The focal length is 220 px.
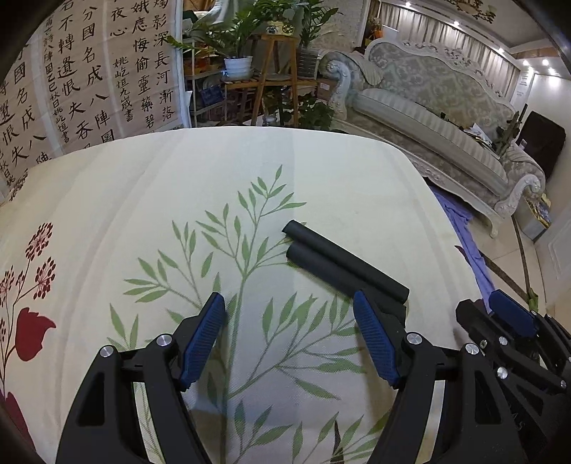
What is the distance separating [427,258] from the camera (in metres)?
0.153

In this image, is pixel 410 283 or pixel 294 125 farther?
pixel 294 125

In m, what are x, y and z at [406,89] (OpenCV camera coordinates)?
(1.028, -1.308, 1.361)

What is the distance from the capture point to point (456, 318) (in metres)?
0.112

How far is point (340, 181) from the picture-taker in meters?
0.201

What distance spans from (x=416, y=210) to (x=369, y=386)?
165 millimetres

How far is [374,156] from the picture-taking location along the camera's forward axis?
0.242 metres

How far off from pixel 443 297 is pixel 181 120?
1170 millimetres

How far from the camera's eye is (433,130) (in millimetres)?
1035

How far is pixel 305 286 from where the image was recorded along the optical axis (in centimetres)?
13.2

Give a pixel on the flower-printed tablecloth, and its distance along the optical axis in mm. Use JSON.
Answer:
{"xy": [143, 200], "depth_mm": 162}

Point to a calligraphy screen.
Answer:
[89, 82]

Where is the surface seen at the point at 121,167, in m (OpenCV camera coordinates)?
(-0.194, -0.085, 0.190)

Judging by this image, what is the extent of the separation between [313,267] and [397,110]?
4.791 feet

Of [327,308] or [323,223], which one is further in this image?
[323,223]

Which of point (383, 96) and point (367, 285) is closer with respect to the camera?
point (367, 285)

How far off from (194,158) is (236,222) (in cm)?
10.6

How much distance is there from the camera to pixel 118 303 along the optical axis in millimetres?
106

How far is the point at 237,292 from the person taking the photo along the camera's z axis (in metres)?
0.125
